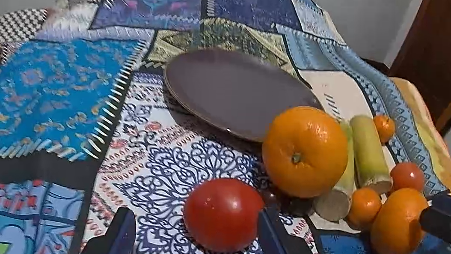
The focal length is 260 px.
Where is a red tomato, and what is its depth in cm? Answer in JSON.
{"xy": [221, 210], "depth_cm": 14.3}
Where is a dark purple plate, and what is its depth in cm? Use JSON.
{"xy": [233, 90], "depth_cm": 31.0}
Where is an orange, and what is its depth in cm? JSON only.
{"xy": [304, 150], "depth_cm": 16.6}
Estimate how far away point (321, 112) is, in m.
0.177
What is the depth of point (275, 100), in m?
0.313
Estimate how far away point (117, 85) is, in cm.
27.8
